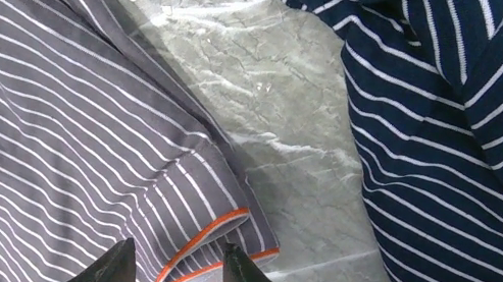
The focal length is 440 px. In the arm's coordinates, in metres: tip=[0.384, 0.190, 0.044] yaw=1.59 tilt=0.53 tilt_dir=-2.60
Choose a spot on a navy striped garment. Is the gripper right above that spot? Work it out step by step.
Navy striped garment: at (479, 34)
Spot straight below the gripper: (186, 236)
Error right in the image ≈ 0.074 m
Error up in the image ≈ 0.071 m
Image right, in the arm's axes = (cos(yaw), sin(yaw)) = (cos(1.59), sin(1.59)) = (-0.019, 1.000)
Image up, in the arm's axes = (-sin(yaw), cos(yaw)) = (-1.000, -0.019)
Move = error right × image right + error up × image up = 0.074 × (-0.019, 1.000) + 0.071 × (-1.000, -0.019) = (-0.072, 0.073) m
Goal = tip + move = (0.384, 0.190) + (-0.072, 0.073) = (0.312, 0.263) m
Distance to move = √((-0.072)² + 0.073²) = 0.103 m
Lined up (within 0.02 m)? 0.103 ≥ 0.02, so no
